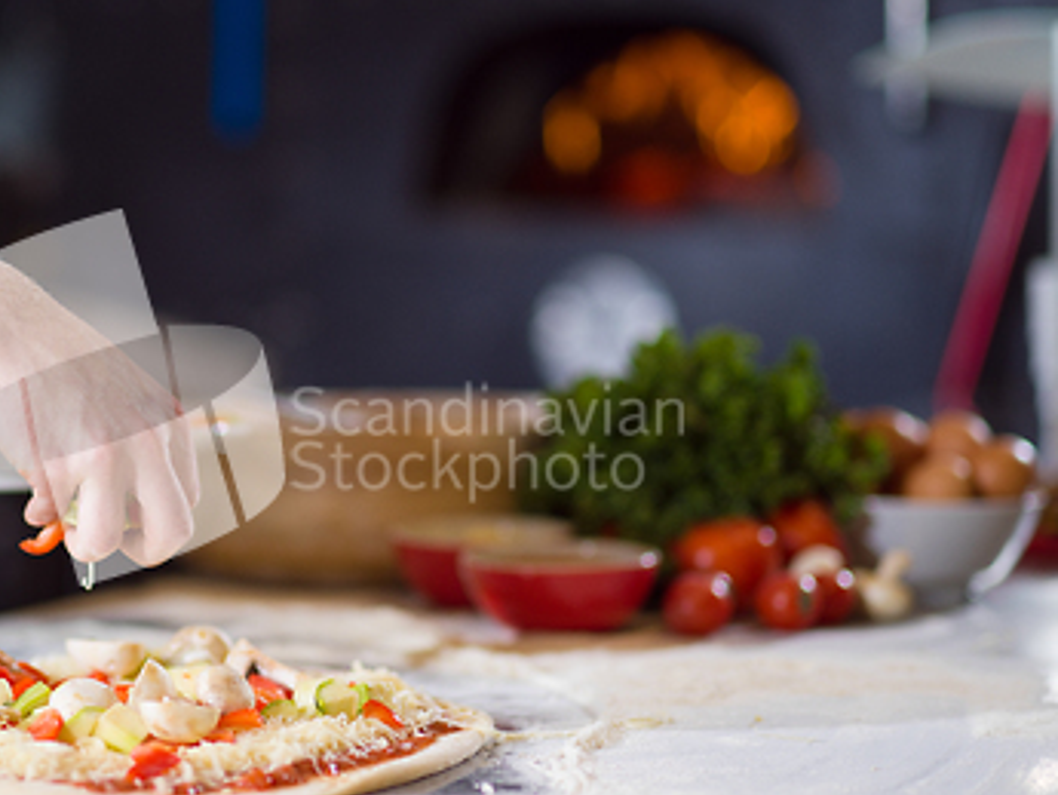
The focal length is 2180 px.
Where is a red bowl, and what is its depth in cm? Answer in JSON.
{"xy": [562, 584], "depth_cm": 134.6}
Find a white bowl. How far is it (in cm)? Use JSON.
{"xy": [952, 541], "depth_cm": 149.4}
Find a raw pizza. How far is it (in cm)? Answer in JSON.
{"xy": [111, 732], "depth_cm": 103.0}
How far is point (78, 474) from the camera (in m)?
1.008
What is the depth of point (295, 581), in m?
1.586
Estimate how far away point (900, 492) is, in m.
1.555
